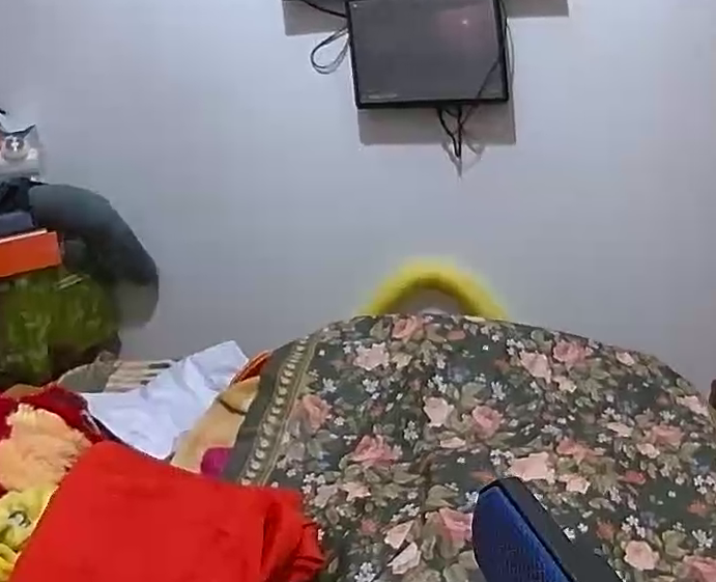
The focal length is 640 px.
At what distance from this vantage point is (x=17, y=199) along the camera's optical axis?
62.56 inches

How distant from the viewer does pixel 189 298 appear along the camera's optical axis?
6.416 feet

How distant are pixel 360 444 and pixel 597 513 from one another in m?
0.31

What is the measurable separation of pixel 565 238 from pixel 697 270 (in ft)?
1.30

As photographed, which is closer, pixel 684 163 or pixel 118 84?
pixel 684 163

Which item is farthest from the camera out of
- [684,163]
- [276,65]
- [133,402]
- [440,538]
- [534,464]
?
[276,65]

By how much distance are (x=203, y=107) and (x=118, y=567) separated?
153.0cm

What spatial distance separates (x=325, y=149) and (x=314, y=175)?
8.0 centimetres

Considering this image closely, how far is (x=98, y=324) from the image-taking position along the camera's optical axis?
1881 mm

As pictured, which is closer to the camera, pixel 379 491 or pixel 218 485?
pixel 218 485

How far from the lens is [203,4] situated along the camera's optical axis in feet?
5.51

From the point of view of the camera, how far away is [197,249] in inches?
74.87

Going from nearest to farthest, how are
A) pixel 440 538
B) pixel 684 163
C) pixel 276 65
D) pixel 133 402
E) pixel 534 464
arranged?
pixel 440 538, pixel 534 464, pixel 133 402, pixel 684 163, pixel 276 65

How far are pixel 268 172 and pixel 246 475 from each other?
45.48 inches

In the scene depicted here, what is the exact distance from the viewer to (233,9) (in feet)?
5.47

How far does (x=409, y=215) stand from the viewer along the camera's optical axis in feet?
5.67

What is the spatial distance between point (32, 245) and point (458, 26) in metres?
1.25

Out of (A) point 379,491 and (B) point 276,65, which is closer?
(A) point 379,491

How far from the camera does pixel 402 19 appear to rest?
1513 mm

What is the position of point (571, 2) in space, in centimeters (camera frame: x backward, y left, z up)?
(-146.0, -58.3, 71.8)

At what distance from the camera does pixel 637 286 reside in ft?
5.34

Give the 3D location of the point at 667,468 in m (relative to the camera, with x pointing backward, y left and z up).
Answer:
(-0.689, -0.386, -0.206)

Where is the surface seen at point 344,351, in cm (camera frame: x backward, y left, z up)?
(-99.8, 2.0, -9.3)
